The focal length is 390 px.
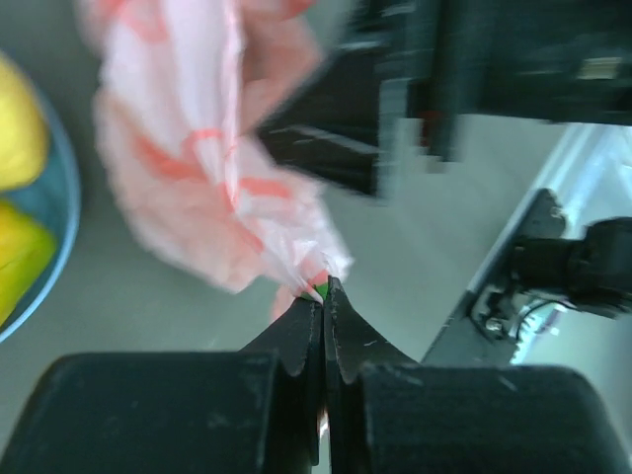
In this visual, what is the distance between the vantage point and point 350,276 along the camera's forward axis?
0.340 meters

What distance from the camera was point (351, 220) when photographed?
0.339 metres

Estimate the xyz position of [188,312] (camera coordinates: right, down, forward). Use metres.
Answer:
(-0.095, 0.053, 0.274)

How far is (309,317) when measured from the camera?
10.5cm

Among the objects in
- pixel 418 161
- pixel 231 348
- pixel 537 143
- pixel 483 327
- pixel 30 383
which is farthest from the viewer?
pixel 537 143

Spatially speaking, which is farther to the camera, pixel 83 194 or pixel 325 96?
pixel 83 194

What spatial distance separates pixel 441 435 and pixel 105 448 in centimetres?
2.6

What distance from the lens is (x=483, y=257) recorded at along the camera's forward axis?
0.426 metres

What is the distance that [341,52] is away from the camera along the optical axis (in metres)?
0.139

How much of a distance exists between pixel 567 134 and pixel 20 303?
59.3 cm

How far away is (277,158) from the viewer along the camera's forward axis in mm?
183

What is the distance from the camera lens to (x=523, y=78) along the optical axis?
0.139 metres

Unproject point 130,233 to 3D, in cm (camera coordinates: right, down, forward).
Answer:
(-12.6, -0.3, 25.4)

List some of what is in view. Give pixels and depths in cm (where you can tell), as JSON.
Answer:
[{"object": "light blue plate", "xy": [67, 203], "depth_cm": 21.4}, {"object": "bag", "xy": [208, 188]}]

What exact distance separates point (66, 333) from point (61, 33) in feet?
0.605

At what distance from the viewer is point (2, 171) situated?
6.86 inches

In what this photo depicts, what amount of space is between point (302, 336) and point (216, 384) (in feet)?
0.193

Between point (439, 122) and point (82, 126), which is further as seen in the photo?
point (82, 126)
